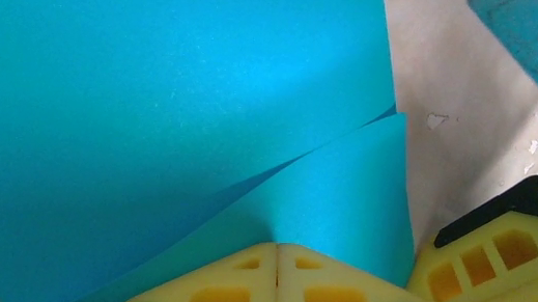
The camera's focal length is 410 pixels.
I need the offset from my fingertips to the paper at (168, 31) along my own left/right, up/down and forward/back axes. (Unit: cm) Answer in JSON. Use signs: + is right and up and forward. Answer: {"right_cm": -2.0, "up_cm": 5.3, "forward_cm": 0.6}
